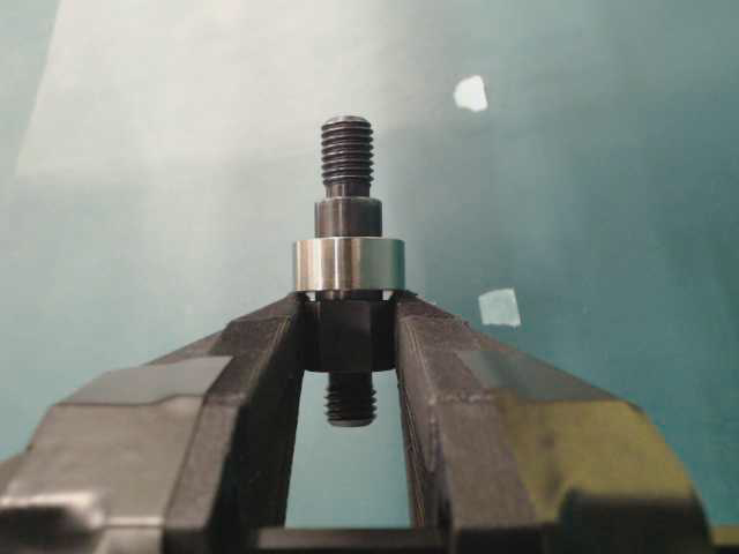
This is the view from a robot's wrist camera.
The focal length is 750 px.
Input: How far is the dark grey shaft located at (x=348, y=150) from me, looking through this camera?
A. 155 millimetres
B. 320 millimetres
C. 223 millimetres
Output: A.
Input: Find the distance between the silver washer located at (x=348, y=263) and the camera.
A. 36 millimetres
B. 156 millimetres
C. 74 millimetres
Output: B.
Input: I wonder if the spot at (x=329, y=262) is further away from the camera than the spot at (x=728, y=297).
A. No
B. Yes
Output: A.
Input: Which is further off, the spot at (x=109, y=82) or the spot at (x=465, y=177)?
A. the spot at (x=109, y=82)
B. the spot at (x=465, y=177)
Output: A.
